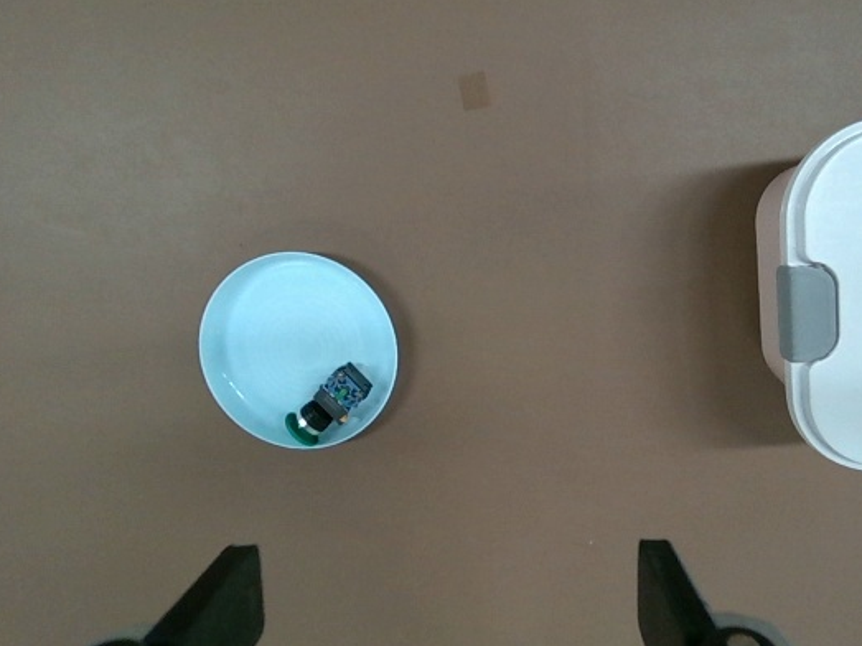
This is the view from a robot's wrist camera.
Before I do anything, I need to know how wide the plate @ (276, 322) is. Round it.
19 cm
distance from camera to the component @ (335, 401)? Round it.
57 cm
